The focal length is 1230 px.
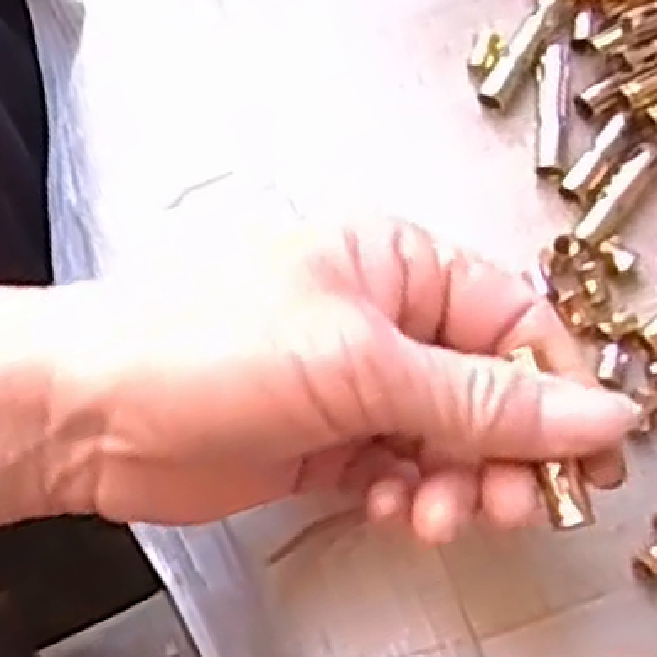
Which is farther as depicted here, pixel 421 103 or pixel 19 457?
pixel 421 103

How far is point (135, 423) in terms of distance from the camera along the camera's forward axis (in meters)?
0.26

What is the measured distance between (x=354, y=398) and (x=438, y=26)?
0.527 ft

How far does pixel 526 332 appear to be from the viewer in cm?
28.8

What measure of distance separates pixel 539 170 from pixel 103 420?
0.532 ft

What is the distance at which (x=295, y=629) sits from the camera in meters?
0.34

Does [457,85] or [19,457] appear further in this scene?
[457,85]

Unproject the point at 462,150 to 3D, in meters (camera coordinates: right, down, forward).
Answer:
(0.039, -0.052, 0.366)

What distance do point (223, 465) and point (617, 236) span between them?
144 millimetres

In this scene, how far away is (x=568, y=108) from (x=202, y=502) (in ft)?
0.54

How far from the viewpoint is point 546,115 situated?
36.4cm

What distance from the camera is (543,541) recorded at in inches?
13.21

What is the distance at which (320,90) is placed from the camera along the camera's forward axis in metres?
0.37

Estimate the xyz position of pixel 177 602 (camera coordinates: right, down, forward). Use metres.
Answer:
(-0.046, 0.084, 0.374)

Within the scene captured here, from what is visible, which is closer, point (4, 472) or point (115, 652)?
point (4, 472)

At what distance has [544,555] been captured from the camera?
13.16 inches

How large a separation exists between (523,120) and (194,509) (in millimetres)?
159

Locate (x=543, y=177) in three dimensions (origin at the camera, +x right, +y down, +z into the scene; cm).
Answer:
(6.2, -4.4, 36.3)

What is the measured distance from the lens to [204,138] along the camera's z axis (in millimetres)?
360

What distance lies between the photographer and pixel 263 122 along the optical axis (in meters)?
0.36

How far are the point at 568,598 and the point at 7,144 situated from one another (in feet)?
0.72
